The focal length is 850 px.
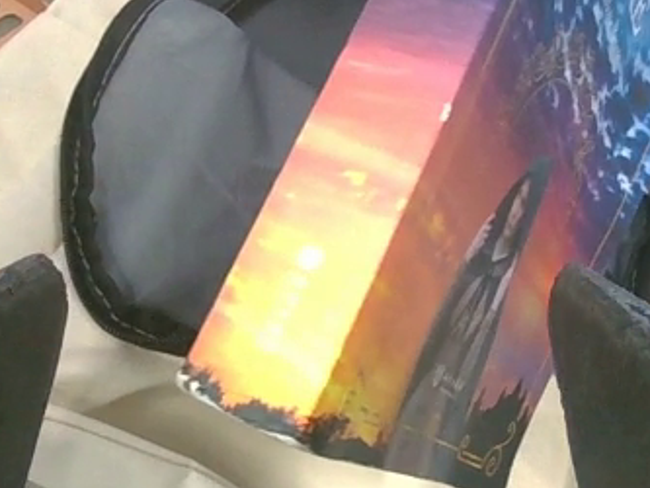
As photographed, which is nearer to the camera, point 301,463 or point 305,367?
point 305,367

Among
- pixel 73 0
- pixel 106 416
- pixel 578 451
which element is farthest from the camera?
pixel 73 0

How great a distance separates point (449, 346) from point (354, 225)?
0.195ft

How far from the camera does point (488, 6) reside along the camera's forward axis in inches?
5.66

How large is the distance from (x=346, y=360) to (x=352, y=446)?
0.02 metres

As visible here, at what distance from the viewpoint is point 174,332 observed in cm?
30.8

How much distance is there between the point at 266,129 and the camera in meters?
0.35

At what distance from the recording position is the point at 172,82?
1.132 feet

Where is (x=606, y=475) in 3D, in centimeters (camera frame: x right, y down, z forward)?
(3.9, 3.2, 11.9)

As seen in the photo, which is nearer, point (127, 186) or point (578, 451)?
point (578, 451)

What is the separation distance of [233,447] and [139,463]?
0.05 m

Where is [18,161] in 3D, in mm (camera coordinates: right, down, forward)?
(-127, -35, 349)

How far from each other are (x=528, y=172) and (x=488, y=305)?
0.03 m

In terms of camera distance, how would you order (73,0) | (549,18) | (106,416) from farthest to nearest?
(73,0)
(106,416)
(549,18)

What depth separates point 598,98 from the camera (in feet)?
0.73

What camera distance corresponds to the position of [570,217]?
0.786 ft

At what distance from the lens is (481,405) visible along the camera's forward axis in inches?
8.87

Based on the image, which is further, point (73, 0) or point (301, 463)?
point (73, 0)

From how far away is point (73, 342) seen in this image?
1.014 ft

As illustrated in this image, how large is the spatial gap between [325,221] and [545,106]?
7.4 cm

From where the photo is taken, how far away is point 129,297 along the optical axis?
1.023 ft

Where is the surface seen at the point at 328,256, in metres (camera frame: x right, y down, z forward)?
(0.001, 0.002, 0.138)

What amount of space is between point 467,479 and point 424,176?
0.394ft
